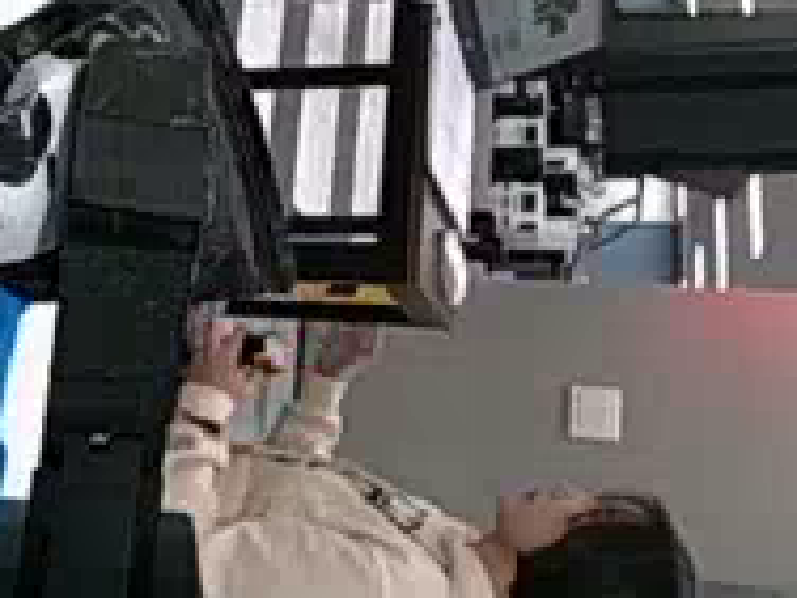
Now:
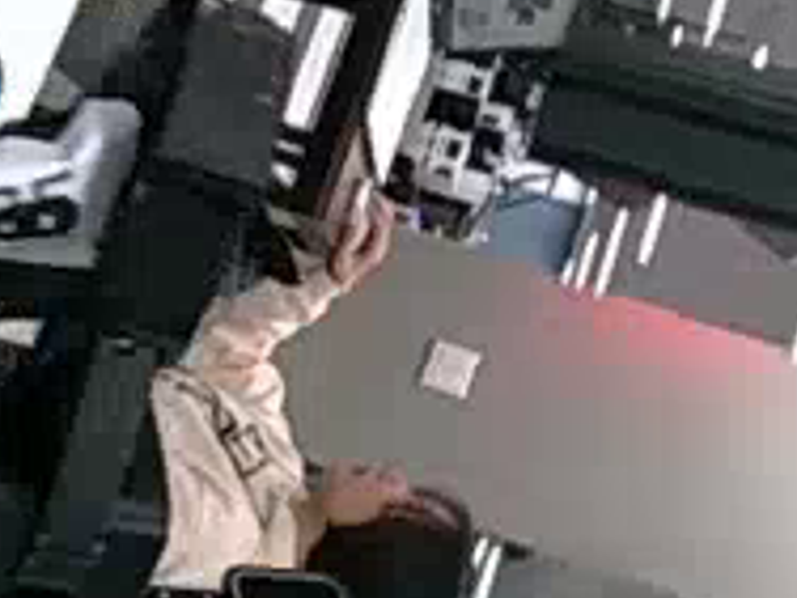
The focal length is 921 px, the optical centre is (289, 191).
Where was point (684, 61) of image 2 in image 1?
[735, 27]
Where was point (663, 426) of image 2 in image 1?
out of view
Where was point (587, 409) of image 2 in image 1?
[752, 416]
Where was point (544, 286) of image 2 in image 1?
[666, 295]
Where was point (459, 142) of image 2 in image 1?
[533, 193]
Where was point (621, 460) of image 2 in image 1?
out of view
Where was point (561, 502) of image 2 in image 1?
[759, 523]
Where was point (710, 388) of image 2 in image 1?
out of view
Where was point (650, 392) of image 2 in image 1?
out of view
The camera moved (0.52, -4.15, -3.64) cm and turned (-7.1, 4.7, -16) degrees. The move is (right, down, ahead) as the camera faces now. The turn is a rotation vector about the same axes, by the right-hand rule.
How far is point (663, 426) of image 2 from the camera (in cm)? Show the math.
Match in image 1: out of view, so can't triangulate
Estimated depth ≈ 220.4 cm
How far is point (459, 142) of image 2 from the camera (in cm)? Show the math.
Match in image 1: (533, 193)
Lens distortion: small
Corrected for the turn = (533, 193) rotated by (7.1, -4.7, 16) degrees = (461, 137)
Parallax in y = 137 - 142 = -5 px, too small to triangulate
Estimated depth ≈ 866.8 cm
